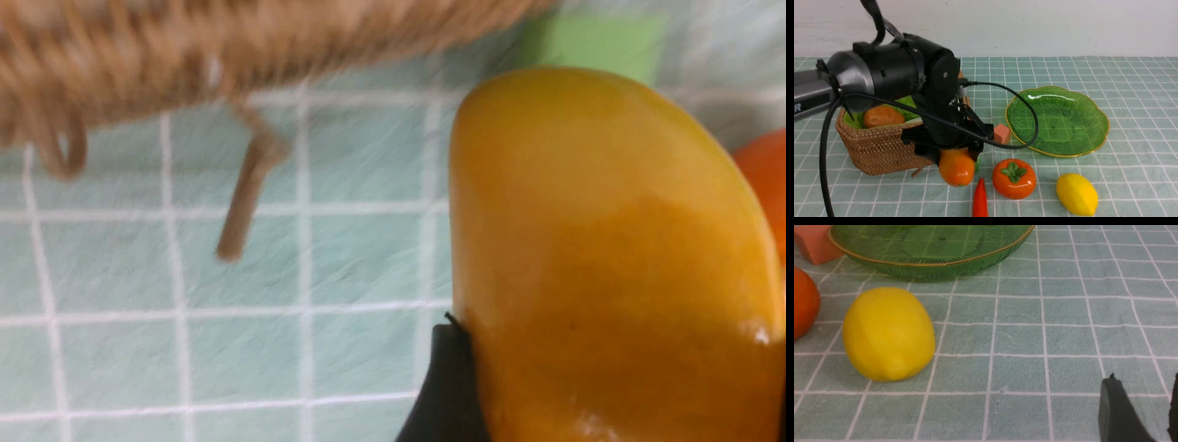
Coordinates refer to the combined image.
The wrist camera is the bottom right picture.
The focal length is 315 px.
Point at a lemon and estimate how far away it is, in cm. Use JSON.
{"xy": [888, 332], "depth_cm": 23.1}
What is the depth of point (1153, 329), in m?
0.31
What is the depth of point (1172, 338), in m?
0.30
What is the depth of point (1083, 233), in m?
0.46
